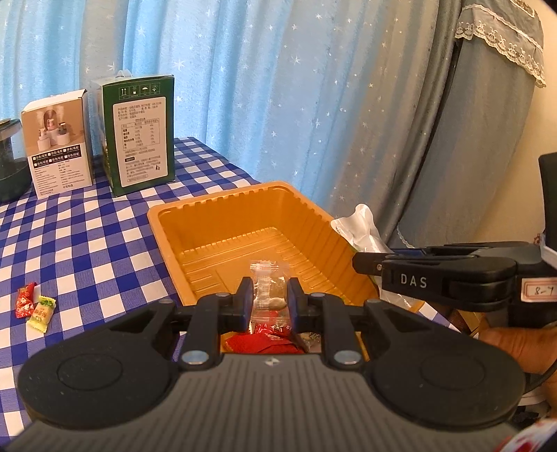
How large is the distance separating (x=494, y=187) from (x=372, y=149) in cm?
57.1

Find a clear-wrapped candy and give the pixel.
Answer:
(266,289)

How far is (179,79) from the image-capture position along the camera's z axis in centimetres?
59.5

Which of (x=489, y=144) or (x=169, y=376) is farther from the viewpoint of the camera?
(x=489, y=144)

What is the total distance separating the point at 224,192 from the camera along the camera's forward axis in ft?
1.14

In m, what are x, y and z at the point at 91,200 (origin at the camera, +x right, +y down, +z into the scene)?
(-0.330, -0.040, 0.385)

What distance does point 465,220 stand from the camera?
89.2 cm

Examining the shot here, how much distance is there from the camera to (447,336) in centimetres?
6.0

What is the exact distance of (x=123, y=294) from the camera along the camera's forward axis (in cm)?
25.6

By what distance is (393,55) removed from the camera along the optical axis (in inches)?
31.89

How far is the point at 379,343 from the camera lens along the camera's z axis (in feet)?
0.23

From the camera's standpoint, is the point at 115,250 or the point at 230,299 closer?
the point at 230,299

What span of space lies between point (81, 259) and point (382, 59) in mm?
1128

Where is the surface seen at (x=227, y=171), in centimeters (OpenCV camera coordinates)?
(-9.6, -10.7, 53.5)

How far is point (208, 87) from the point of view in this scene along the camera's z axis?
0.65 meters

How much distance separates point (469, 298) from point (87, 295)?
1.142 feet

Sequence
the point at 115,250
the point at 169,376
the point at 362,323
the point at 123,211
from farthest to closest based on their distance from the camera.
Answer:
the point at 123,211 → the point at 115,250 → the point at 362,323 → the point at 169,376

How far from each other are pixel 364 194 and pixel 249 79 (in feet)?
2.54
